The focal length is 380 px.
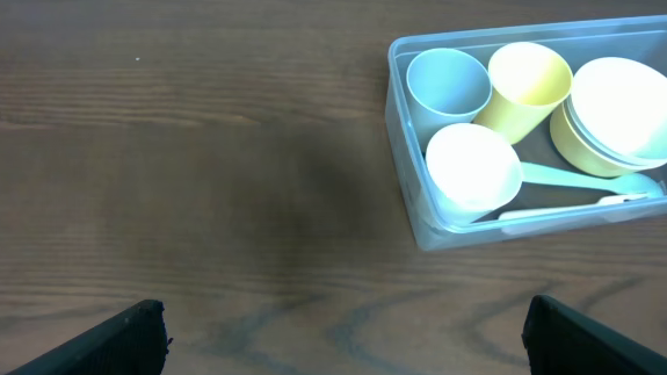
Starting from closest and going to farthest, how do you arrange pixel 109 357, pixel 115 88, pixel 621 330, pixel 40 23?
pixel 109 357
pixel 621 330
pixel 115 88
pixel 40 23

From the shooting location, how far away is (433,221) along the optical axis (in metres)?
0.28

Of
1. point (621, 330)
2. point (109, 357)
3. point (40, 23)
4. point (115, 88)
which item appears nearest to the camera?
point (109, 357)

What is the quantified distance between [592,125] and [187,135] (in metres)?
0.42

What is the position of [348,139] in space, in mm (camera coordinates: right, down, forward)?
(16, -51, 404)

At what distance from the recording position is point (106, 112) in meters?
0.41

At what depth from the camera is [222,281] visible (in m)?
0.34

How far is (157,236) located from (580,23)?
1.477 ft

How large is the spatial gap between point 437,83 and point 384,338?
0.810 feet

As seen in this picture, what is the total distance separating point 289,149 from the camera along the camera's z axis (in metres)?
0.40

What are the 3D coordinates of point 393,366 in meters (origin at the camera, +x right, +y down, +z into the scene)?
(0.050, 0.149, 0.314)

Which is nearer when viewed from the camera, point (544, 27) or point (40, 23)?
point (544, 27)

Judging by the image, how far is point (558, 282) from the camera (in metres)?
0.35

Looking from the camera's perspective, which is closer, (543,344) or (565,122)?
(543,344)

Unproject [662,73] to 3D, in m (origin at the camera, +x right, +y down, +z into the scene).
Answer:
(0.344, -0.119, 0.383)

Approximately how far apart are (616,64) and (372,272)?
321mm

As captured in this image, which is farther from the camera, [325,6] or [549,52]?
[325,6]

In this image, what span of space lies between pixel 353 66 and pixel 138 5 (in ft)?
0.95

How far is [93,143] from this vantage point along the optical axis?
39.3cm

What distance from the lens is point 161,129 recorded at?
0.40 m

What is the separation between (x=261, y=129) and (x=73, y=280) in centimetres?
22.3

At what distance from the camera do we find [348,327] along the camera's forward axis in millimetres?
325

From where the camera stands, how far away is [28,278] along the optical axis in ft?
1.10
